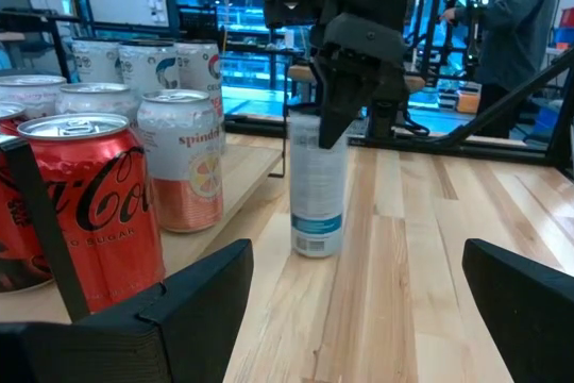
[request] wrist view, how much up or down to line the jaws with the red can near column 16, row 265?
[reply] 2.6 inches down
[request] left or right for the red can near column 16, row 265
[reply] left
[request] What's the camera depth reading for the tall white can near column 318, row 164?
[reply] 12.6 inches
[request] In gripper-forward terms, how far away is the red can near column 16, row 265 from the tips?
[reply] 3.9 inches
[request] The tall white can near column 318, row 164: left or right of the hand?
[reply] left
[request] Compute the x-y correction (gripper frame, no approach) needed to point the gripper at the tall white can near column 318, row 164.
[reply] 0.7 inches left; 1.1 inches down
